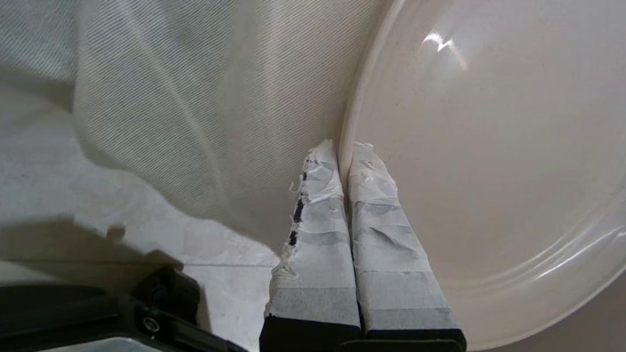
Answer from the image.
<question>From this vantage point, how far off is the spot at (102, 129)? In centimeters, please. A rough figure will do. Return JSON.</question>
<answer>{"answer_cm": 13}</answer>
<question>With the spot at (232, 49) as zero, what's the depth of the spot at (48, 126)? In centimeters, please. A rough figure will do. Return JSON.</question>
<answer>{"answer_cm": 39}</answer>
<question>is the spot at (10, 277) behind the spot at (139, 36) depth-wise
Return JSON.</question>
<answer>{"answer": true}</answer>
